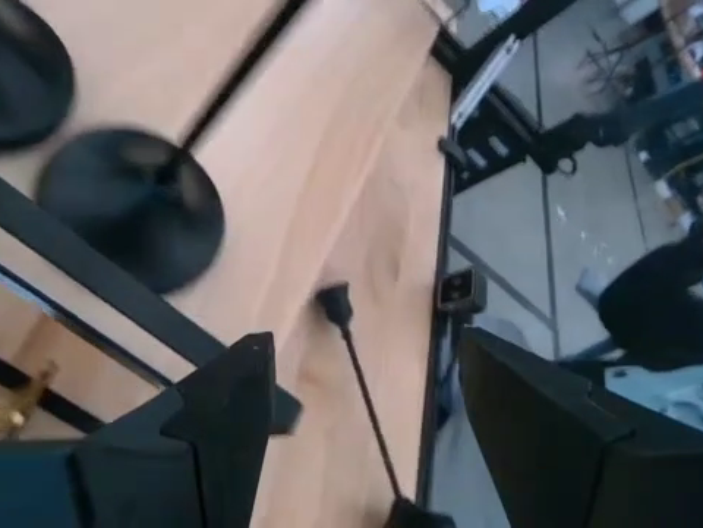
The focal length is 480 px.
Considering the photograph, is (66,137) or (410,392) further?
(410,392)

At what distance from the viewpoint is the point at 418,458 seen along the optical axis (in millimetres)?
442

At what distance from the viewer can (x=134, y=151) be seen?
0.587 ft

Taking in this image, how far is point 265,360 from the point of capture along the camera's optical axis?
9.0cm

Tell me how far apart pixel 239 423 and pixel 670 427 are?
61 millimetres

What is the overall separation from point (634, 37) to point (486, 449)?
6.103 m

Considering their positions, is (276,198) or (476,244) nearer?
(276,198)

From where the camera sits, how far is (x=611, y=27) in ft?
16.796

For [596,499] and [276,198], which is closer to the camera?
[596,499]

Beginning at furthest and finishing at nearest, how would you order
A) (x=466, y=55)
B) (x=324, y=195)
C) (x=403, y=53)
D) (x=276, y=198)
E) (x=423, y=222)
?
(x=466, y=55) > (x=423, y=222) > (x=403, y=53) > (x=324, y=195) > (x=276, y=198)

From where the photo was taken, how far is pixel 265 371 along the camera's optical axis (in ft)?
0.298

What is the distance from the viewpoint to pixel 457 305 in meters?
0.515

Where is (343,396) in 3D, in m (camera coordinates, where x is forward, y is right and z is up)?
(0.406, -0.008, -0.114)

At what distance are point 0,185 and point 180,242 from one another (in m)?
0.061

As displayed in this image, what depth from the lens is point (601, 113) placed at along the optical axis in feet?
2.768

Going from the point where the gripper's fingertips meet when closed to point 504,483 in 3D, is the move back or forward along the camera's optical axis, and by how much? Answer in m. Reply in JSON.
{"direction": "back", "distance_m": 0.022}

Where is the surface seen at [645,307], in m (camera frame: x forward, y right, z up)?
(0.878, 0.529, -0.078)

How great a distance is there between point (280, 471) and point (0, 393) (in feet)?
0.619

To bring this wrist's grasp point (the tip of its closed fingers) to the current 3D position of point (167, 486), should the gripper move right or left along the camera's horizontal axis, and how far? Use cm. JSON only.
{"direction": "left", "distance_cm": 2.4}

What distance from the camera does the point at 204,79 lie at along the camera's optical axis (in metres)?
0.226

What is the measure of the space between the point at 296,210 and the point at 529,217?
2.915 m

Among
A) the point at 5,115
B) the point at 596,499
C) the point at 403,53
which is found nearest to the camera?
the point at 596,499

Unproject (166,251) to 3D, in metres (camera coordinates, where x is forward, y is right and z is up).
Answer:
(0.175, -0.070, 0.005)

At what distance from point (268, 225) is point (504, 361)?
0.157m

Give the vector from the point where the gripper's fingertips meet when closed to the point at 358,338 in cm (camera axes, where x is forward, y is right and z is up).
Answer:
(33.1, 0.1, -4.9)

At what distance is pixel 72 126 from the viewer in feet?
0.567

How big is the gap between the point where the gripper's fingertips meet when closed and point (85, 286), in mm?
104
